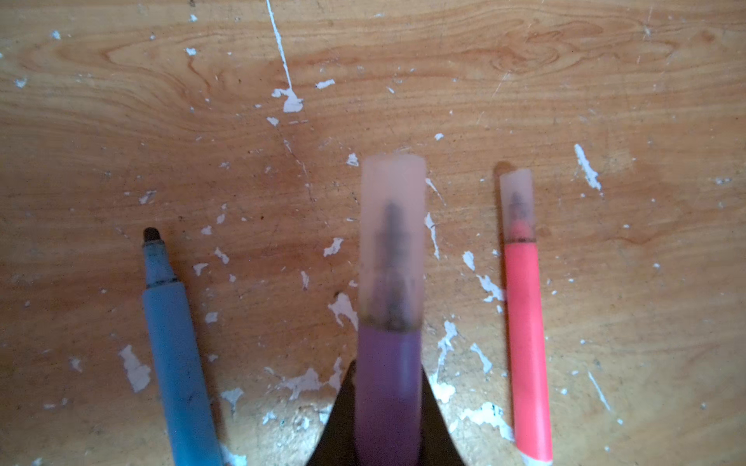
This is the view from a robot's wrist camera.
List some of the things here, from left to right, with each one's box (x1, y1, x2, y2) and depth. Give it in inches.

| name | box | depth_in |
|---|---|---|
| blue marker | [143, 228, 223, 466] | 4.3 |
| pink marker | [500, 169, 553, 466] | 4.8 |

